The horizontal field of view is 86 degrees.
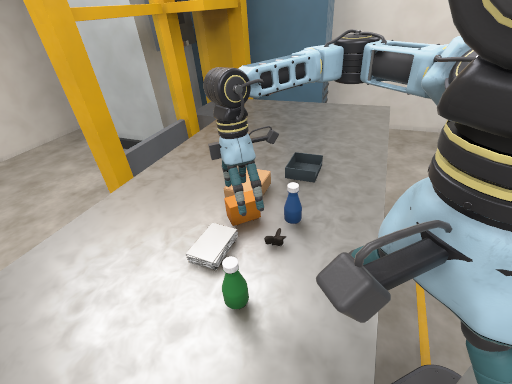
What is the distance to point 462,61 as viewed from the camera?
0.38 m

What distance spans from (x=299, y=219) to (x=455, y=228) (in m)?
0.75

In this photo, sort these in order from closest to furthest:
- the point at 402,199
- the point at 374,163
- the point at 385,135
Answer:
the point at 402,199
the point at 374,163
the point at 385,135

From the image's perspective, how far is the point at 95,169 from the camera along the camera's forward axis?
2.98m

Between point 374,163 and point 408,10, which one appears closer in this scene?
point 374,163

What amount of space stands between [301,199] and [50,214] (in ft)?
7.77

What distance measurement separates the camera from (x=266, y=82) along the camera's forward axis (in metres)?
0.51

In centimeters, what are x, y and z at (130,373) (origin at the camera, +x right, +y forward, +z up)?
(-24.7, 53.8, -35.7)

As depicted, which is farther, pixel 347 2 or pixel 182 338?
pixel 347 2

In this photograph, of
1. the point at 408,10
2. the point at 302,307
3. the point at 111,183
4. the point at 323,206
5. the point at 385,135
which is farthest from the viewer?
the point at 408,10

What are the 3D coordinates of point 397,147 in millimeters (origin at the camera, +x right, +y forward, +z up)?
(1513, 2922, 476)

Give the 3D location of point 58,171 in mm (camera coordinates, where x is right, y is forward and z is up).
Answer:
(-2168, 3000, 225)

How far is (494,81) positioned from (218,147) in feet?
1.55

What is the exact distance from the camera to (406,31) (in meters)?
2.77

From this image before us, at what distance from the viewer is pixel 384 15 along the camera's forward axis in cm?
277.1

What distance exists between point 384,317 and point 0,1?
15.677 ft

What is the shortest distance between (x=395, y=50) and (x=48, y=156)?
13.152ft

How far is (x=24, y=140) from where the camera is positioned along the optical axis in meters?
3.49

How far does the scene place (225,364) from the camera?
0.54 metres

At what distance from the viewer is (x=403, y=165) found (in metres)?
2.61

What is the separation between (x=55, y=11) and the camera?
4.954ft

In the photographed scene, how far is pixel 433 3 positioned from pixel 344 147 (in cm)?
239.9

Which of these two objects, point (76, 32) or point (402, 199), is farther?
point (76, 32)
